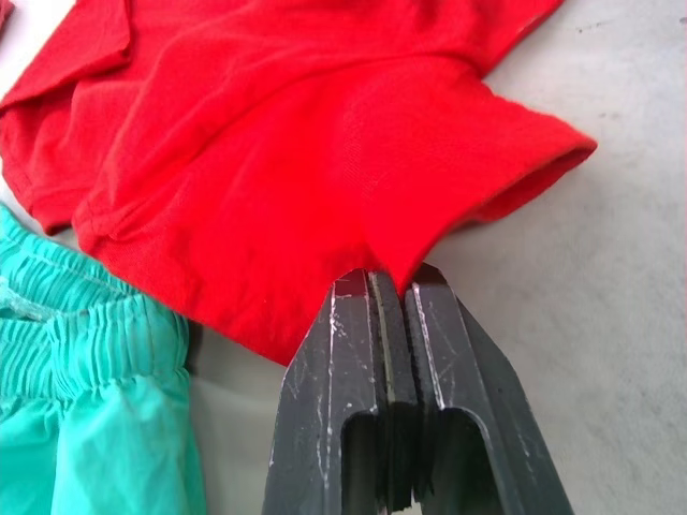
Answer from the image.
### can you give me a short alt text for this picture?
black gripper at the edge of a red garment

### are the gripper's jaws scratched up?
yes, they're scratched

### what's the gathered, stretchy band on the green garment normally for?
it keeps the garment snug around the waist.

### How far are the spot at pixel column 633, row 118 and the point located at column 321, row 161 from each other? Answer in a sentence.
The Euclidean distance from the spot at pixel column 633, row 118 to the point located at column 321, row 161 measures 86mm.

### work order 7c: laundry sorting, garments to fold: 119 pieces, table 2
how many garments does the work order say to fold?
the work order says to fold 119 pieces.

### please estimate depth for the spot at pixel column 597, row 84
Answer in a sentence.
From the look of it, the spot at pixel column 597, row 84 is 120mm from the camera.

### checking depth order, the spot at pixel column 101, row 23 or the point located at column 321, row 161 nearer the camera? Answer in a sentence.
Of the spot at pixel column 101, row 23 and the point located at column 321, row 161, the shallower in depth is the point located at column 321, row 161.

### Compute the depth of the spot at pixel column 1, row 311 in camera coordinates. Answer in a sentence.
The z-distance from the camera to the spot at pixel column 1, row 311 is 167mm.

